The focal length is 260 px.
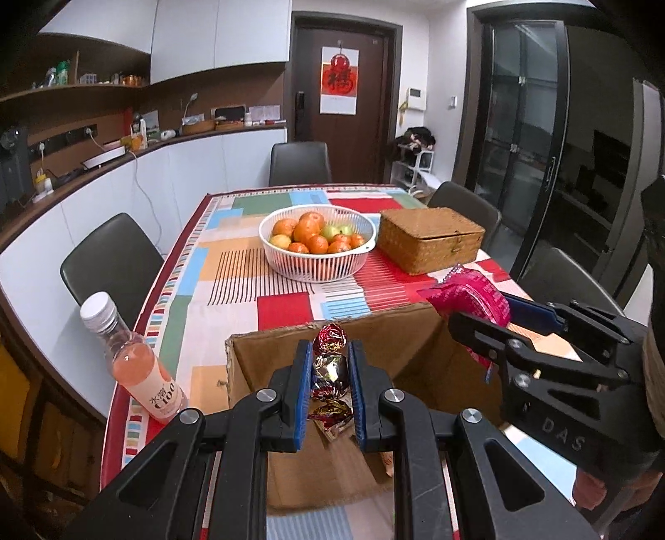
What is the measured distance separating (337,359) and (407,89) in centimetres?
249.1

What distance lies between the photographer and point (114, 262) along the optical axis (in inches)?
22.03

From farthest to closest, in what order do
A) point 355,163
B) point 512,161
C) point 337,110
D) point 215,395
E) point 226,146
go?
point 355,163, point 337,110, point 226,146, point 512,161, point 215,395

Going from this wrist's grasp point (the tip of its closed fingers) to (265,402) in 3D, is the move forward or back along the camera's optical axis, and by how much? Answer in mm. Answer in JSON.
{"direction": "back", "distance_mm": 58}

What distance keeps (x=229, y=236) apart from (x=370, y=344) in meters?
0.556

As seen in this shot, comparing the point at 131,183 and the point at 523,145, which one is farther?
the point at 523,145

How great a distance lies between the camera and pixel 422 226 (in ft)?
1.786

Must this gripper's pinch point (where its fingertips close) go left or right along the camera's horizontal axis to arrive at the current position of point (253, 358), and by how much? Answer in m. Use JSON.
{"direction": "left", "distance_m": 0.070}

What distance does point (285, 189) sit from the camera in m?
1.020

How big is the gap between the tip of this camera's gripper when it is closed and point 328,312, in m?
0.314

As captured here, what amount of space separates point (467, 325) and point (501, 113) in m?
1.914

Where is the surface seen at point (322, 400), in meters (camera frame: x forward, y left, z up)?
(0.102, 0.003, -0.051)

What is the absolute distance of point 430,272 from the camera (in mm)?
560

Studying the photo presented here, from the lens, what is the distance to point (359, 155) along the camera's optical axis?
7.384ft

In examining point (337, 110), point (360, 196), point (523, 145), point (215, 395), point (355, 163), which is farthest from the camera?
point (355, 163)

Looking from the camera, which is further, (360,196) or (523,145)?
(523,145)

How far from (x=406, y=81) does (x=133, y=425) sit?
2642 millimetres

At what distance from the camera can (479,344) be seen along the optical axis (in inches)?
4.33

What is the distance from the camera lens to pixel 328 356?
0.114 meters

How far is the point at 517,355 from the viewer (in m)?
0.084

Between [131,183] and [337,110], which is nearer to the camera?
[131,183]

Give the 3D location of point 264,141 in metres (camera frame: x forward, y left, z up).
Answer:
(1.588, 0.462, 1.005)

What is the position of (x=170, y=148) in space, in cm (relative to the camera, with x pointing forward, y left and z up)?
(140.2, 115.6, 97.7)

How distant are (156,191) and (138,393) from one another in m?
1.583

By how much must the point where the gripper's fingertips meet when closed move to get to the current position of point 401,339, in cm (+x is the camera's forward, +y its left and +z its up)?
(13.8, -7.9, -2.8)

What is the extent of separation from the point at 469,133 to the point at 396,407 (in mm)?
2069

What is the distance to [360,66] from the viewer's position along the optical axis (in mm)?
1685
